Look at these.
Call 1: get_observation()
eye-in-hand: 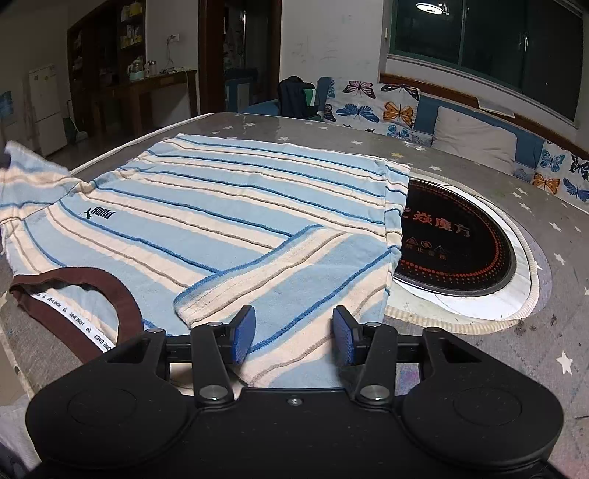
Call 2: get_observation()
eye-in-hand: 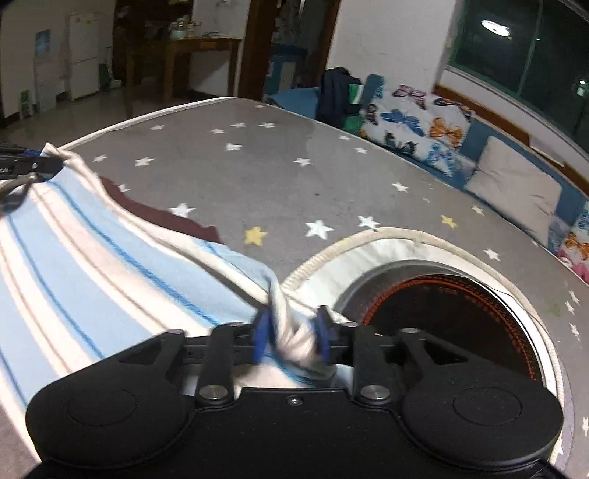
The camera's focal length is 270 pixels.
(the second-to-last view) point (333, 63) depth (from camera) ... 173 cm
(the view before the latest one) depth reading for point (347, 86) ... 159 cm
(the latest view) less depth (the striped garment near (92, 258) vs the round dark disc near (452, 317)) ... the striped garment
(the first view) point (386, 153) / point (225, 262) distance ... 40 cm
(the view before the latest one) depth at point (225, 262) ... 22 cm
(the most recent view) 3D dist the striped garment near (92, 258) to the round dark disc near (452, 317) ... 31 cm
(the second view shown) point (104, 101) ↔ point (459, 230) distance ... 402 cm
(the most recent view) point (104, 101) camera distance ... 259 cm
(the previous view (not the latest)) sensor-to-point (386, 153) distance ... 48 cm
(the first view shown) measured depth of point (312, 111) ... 144 cm
